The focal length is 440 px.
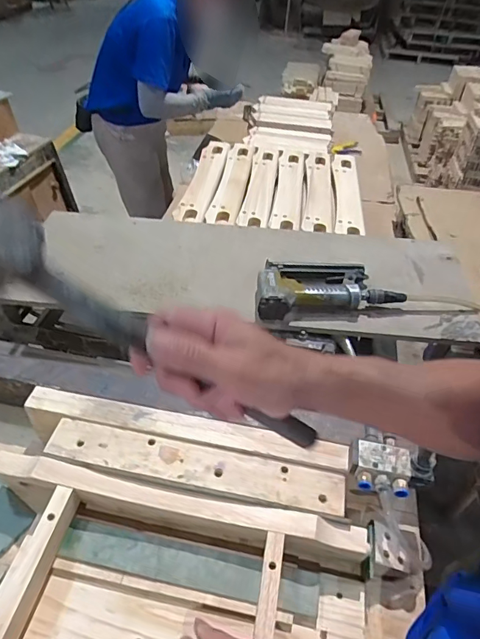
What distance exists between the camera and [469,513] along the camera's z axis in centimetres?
130.0

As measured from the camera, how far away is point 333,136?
1596 mm

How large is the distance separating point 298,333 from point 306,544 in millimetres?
309

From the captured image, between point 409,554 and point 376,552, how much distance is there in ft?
0.161

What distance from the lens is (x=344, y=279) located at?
764 mm

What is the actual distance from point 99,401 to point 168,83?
1.354 meters

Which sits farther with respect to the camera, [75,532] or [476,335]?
[476,335]

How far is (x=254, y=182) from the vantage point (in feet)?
3.855

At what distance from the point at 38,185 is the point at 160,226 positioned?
153.7cm

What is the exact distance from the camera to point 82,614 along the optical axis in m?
0.508

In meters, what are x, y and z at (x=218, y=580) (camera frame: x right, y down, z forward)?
(-0.026, 0.314, 0.531)

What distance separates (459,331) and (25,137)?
7.242 ft

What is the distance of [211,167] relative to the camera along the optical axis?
125.8cm

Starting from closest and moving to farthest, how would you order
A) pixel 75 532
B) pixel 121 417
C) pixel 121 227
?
pixel 75 532
pixel 121 417
pixel 121 227

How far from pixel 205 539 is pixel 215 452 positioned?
11.3 centimetres

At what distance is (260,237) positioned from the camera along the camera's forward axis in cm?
89.3

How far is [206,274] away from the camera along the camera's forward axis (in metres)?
0.825

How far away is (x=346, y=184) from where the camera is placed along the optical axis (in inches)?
50.65

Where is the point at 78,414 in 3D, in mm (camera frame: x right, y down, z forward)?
(-228, 135, 626)

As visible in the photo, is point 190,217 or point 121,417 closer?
point 121,417

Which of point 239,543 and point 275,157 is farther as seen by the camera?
point 275,157

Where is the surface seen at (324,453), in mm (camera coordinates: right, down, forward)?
(115, 182, 598)

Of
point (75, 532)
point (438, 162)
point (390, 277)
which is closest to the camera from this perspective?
point (75, 532)
